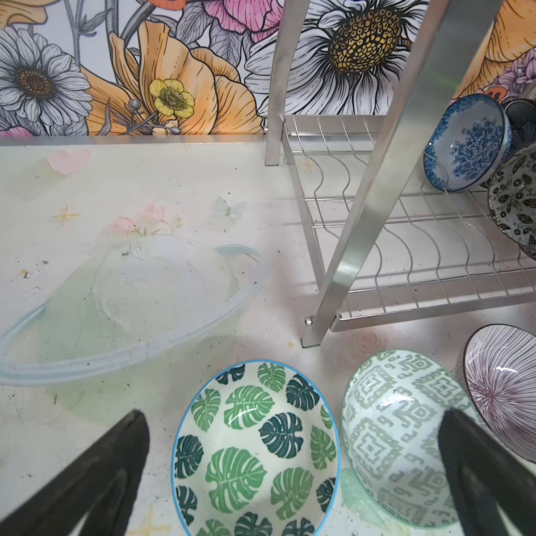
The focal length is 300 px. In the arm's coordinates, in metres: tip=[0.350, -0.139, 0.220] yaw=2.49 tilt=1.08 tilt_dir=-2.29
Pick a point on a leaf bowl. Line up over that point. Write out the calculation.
Leaf bowl: pixel (257, 449)
Where the gripper would land: (264, 466)
Gap right in the image ~ -0.006 m
Gap up in the image ~ 0.012 m
Image right, in the arm's axes = (cos(yaw), sin(yaw)) = (cos(2.49), sin(2.49)) = (-0.795, 0.606)
Image up, in the arm's axes = (-sin(yaw), cos(yaw)) = (-0.606, -0.795)
Move = gap right * image right + gap up * image up = -0.006 * (-0.795, 0.606) + 0.012 * (-0.606, -0.795) = (-0.003, -0.013) m
Target = tip + move = (0.350, -0.139) + (-0.003, -0.013) = (0.347, -0.152) m
Length of the move = sqrt((-0.003)**2 + (-0.013)**2) = 0.013 m
Lined up to begin with (within 0.02 m)? 0.013 < 0.02, so yes
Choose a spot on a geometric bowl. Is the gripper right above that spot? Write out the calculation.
Geometric bowl: pixel (394, 441)
Where the gripper would land: (264, 466)
Gap right in the image ~ 0.119 m
Gap up in the image ~ 0.018 m
Image right, in the arm's axes = (cos(yaw), sin(yaw)) = (cos(2.49), sin(2.49)) = (-0.795, 0.606)
Image up, in the arm's axes = (-sin(yaw), cos(yaw)) = (-0.606, -0.795)
Move = gap right * image right + gap up * image up = 0.119 * (-0.795, 0.606) + 0.018 * (-0.606, -0.795) = (-0.106, 0.058) m
Target = tip + move = (0.350, -0.139) + (-0.106, 0.058) = (0.244, -0.081) m
Length of the move = sqrt((-0.106)**2 + 0.058**2) = 0.121 m
Lined up (within 0.02 m)? 0.121 >= 0.02, so no
